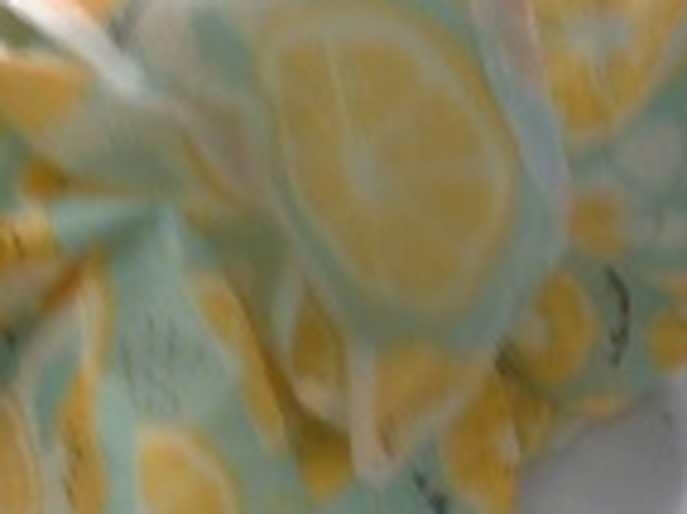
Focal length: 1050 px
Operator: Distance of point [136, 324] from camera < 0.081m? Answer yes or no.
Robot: No.
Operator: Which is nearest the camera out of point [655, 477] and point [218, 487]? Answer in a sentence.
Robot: Of point [655, 477] and point [218, 487], the shallower in depth is point [218, 487].
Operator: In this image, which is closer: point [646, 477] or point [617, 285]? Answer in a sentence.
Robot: Of point [646, 477] and point [617, 285], the shallower in depth is point [617, 285].
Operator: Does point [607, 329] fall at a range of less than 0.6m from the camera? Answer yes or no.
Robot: Yes.
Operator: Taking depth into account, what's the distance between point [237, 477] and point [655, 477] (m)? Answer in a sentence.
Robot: The vector from point [237, 477] to point [655, 477] has a length of 0.186m.
